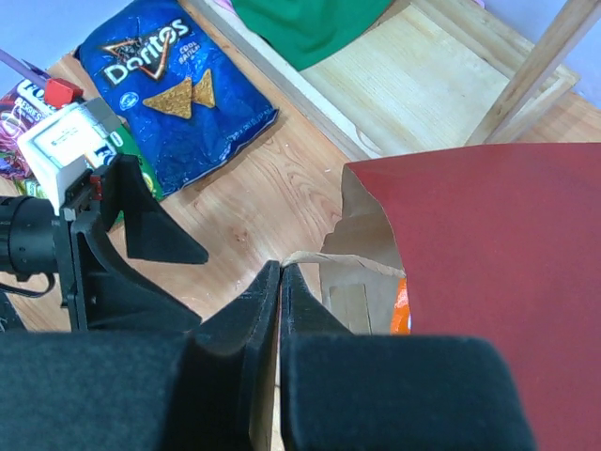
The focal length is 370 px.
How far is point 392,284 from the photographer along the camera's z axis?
41.3 centimetres

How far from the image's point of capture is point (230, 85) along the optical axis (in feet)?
1.571

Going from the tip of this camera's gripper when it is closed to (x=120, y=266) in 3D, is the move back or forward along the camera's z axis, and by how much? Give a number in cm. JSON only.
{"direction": "forward", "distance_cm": 9.5}

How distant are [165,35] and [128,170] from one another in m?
0.292

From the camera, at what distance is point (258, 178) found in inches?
18.43

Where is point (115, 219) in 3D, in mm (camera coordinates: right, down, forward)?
(-152, -3, 303)

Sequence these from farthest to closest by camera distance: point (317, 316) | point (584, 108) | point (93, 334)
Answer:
point (584, 108)
point (317, 316)
point (93, 334)

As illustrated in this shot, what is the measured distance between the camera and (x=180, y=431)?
0.109ft

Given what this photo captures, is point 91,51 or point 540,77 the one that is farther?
point 91,51

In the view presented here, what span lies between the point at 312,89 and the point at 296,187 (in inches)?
4.66

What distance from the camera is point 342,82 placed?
1.600 ft

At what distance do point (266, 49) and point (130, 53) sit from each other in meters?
0.206

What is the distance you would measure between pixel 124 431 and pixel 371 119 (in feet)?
1.565

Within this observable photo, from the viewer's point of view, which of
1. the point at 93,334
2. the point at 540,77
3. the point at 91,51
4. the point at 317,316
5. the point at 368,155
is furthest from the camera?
the point at 91,51

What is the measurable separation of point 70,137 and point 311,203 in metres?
0.278

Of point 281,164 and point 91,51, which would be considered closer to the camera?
point 281,164

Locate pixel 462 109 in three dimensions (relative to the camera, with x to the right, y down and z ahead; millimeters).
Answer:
(208, -143, 458)

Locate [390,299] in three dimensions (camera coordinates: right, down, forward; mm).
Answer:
(104, 86, 410)

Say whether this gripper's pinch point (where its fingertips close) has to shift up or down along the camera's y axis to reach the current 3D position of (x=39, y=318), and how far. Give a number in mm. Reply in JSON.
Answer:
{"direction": "down", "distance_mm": 99}

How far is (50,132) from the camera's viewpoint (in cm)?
22.0

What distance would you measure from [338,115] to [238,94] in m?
0.140

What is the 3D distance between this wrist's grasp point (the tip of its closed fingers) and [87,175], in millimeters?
194

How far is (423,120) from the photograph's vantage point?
460 mm

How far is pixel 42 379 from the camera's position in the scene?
31 mm

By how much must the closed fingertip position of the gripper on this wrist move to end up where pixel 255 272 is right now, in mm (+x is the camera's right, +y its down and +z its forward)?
(-44, 40, 287)

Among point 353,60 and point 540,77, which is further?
point 353,60

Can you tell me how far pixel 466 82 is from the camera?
18.41 inches
